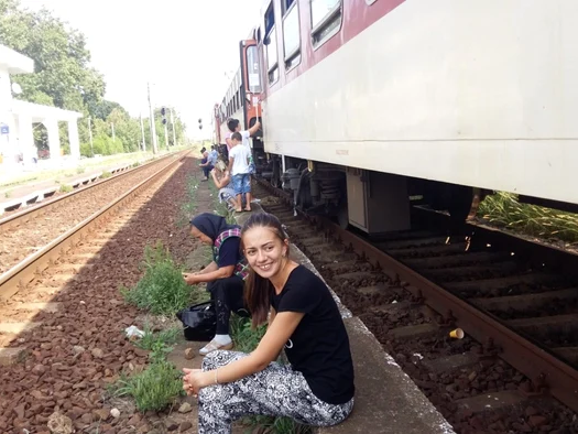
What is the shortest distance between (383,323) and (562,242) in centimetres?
315

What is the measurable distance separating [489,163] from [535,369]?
4.28 feet

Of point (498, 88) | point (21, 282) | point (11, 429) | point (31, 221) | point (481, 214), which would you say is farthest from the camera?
point (31, 221)

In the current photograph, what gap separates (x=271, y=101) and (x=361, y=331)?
5.62 m

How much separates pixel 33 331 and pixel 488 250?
162 inches

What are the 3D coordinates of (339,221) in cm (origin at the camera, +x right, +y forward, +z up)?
(61, 742, -6)

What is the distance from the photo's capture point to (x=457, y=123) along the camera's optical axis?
2.76 m

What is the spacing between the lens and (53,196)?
667 inches

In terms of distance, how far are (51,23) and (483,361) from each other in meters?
78.7

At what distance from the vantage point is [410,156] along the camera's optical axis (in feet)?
11.0

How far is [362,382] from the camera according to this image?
323cm

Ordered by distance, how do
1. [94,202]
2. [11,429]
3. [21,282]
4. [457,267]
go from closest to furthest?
1. [11,429]
2. [457,267]
3. [21,282]
4. [94,202]

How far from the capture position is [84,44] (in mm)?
76163

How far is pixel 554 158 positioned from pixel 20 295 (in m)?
5.61

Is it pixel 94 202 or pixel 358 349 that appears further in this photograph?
pixel 94 202

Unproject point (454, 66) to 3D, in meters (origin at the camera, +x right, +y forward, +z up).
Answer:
(0.76, 2.81, 0.69)

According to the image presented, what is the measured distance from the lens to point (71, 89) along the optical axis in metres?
72.4

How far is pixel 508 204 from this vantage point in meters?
8.04

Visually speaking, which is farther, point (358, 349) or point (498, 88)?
point (358, 349)

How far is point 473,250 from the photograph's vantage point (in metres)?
5.93

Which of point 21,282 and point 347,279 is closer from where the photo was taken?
point 347,279

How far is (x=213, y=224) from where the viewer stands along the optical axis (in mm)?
4335

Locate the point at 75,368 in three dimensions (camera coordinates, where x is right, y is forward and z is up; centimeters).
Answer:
(-146, 427, -104)
